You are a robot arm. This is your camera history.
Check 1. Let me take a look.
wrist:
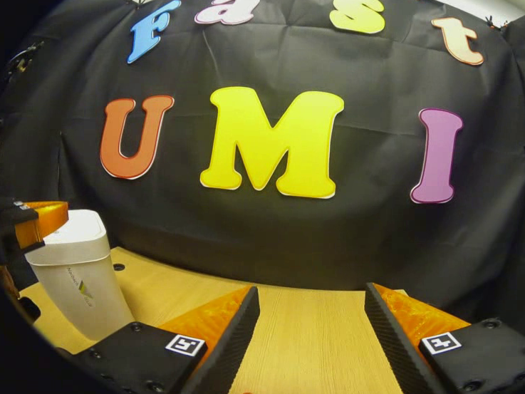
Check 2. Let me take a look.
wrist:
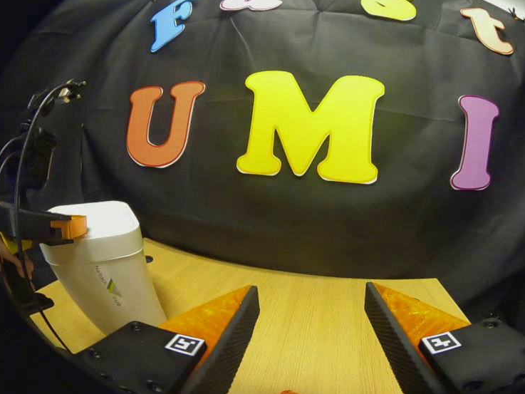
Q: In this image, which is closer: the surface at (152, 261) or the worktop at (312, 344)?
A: worktop at (312, 344)
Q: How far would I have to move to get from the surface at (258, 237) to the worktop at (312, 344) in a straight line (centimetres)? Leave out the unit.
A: 36.1
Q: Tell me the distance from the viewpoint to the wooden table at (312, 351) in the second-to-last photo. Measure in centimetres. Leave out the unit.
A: 38.4
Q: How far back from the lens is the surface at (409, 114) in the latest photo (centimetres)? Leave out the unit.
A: 44.2
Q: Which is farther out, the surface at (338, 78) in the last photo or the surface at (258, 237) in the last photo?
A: surface at (258, 237) in the last photo
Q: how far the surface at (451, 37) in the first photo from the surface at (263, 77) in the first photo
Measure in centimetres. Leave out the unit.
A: 66.2
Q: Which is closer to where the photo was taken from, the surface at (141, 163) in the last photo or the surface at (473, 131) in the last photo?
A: surface at (473, 131) in the last photo
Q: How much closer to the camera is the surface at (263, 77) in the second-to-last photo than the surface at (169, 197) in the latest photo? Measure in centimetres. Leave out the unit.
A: 14.9
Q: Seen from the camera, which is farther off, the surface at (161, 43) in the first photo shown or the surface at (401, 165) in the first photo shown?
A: surface at (161, 43) in the first photo shown
